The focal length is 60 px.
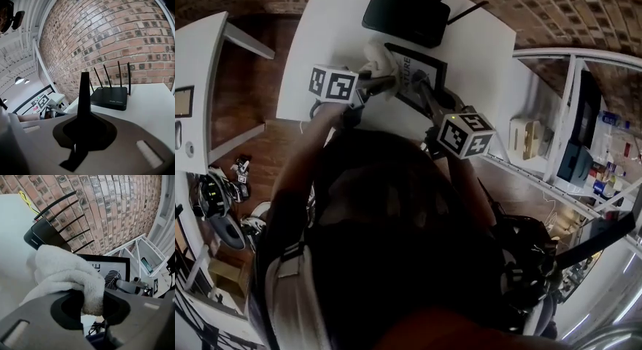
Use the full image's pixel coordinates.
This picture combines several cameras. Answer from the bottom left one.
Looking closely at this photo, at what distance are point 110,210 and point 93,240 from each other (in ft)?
1.085

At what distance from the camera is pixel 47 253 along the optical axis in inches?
3.11

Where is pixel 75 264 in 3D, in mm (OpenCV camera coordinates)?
(-19, 3, 88)

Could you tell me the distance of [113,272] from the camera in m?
0.144

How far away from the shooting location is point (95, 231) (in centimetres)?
49.5

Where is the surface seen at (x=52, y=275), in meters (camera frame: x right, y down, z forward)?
(-0.052, 0.020, 0.077)

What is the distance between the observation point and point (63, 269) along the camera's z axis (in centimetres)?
8.4

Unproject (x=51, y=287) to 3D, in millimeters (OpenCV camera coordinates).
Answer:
(-51, 35, 71)

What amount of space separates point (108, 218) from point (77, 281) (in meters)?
0.573

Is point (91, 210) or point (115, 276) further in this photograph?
point (91, 210)

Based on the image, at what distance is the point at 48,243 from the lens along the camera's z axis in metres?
0.165

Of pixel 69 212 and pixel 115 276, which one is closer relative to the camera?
pixel 115 276

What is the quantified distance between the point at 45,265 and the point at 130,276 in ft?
4.505

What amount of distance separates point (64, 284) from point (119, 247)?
0.900 m

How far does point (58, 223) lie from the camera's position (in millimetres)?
328

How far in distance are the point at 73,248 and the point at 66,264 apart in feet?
1.686

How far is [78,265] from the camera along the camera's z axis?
8.8cm

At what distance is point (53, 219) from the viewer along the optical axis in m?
0.298

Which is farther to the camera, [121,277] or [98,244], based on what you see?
[98,244]

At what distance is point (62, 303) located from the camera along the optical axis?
0.183 feet

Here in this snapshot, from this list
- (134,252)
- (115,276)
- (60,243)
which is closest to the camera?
(115,276)

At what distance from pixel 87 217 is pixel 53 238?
32.5cm

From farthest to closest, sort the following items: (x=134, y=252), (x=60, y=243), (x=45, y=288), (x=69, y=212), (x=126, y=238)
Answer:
(x=134, y=252) > (x=126, y=238) > (x=69, y=212) > (x=60, y=243) > (x=45, y=288)
